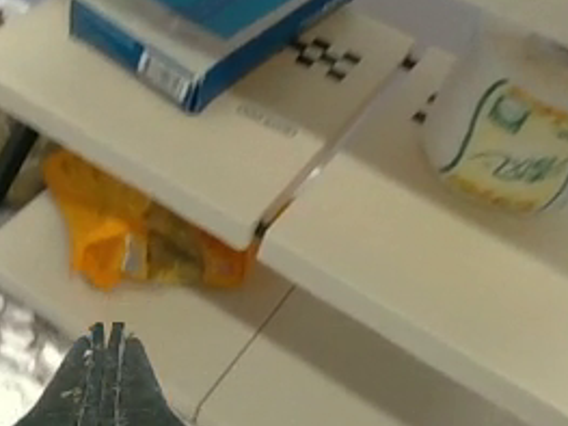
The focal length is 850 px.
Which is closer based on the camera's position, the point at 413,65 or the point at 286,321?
the point at 413,65

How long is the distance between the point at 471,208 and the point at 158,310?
26.9cm

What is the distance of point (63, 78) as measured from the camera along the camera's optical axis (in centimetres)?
53.8

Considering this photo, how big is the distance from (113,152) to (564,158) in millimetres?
261

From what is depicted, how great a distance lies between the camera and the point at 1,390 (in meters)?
0.631

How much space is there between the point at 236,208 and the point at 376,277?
0.088 m

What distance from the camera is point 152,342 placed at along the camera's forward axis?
0.662 meters

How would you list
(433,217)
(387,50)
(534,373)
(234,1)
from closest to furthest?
(534,373) → (433,217) → (234,1) → (387,50)

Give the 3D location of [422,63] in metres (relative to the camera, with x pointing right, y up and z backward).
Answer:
(0.097, 0.107, -0.639)

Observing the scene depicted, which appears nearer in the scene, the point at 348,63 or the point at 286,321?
the point at 348,63

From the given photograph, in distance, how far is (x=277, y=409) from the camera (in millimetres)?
648

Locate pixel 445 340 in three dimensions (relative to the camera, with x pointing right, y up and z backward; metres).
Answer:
(0.084, -0.068, -0.465)

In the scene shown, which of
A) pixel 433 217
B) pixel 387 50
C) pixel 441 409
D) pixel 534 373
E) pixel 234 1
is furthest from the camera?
pixel 441 409

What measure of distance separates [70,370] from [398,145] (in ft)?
1.523

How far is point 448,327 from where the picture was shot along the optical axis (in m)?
0.472

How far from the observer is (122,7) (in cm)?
55.3

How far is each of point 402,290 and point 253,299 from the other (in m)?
0.251

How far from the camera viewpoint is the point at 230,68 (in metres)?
0.552

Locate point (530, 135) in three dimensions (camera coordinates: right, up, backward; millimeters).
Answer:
(135, 43, -504)

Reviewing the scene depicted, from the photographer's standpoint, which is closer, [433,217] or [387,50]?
[433,217]

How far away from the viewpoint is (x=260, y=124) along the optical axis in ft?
1.807

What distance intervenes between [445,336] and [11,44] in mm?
330

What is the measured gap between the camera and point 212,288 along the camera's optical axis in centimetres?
71.2
